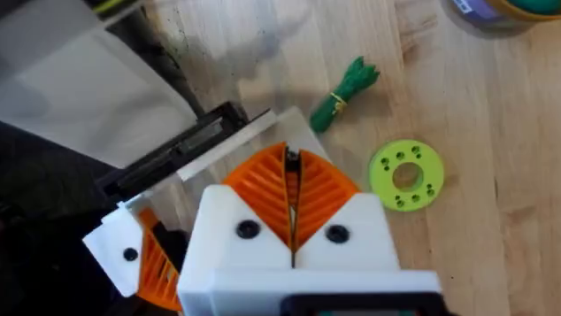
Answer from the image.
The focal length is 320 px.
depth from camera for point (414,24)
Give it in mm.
Around 377 millimetres.
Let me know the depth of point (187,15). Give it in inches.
Somewhere near 15.2 inches.
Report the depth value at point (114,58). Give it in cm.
About 13.8 centimetres.
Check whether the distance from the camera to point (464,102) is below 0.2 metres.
nope
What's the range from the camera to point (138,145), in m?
The camera is 0.187 metres from point (138,145).
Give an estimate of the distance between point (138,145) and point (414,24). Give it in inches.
I'd say 13.4 inches.
